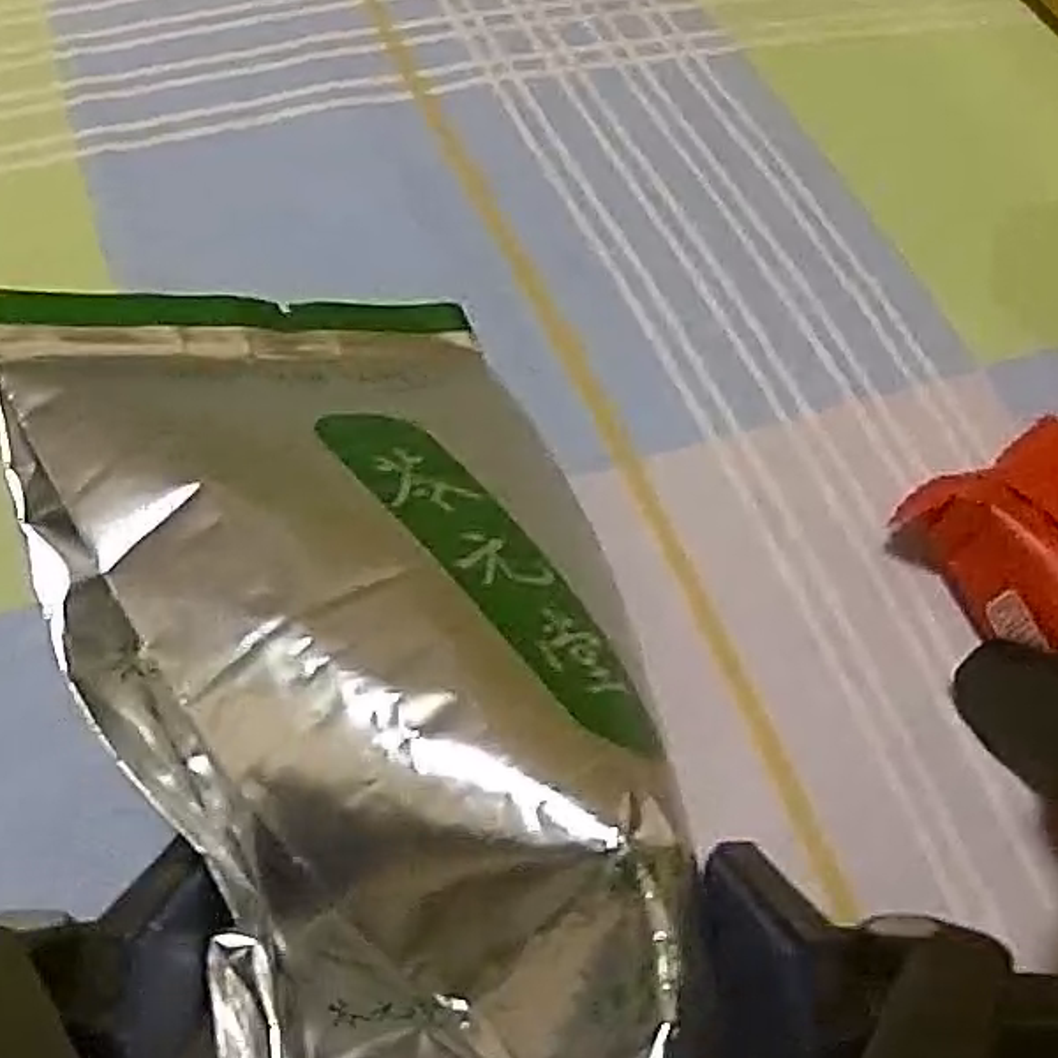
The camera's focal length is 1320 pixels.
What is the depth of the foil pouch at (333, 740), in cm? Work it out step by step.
Physical size ≈ 5.6 cm
Opposite edges: (146, 797), (628, 651)
Size in pixels = √((628 − 146)² + (797 − 651)²) = 504 px
Depth = focal length × physical size / size in pixels = 1320 × 5.6 / 504 = 14.7 cm
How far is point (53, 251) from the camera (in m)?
0.228
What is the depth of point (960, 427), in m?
0.225
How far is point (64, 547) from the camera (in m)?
0.145
